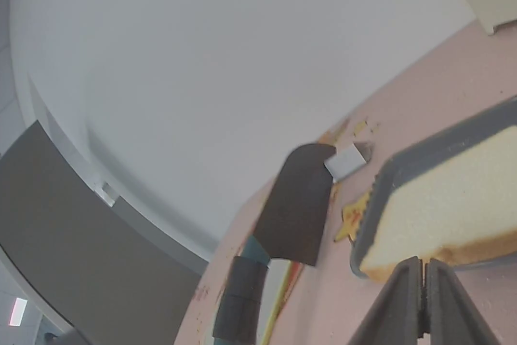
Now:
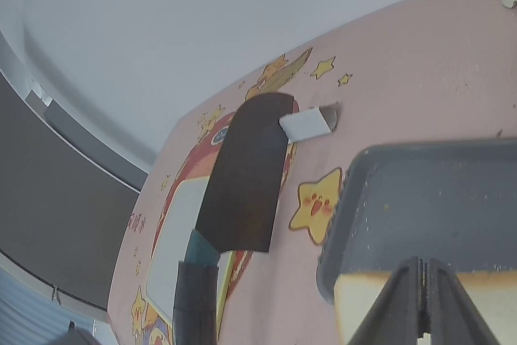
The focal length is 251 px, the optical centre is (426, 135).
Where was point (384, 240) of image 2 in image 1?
hidden
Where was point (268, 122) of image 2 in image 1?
[316, 168]
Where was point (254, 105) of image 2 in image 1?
[301, 152]
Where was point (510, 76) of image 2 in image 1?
[496, 75]
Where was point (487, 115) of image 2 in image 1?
[481, 106]
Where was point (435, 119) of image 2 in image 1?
[443, 125]
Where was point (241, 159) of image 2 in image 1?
[292, 189]
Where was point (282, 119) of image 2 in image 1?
[326, 162]
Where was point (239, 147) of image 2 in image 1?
[291, 180]
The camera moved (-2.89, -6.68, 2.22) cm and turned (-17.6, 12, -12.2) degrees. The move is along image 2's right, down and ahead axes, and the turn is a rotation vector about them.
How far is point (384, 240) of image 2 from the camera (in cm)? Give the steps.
Same point in image 1: hidden, so can't triangulate
Depth ≈ 14.6 cm
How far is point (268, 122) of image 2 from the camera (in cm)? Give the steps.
Same point in image 1: (316, 168)
Lens distortion: too large to triangulate
Depth ≈ 21.2 cm
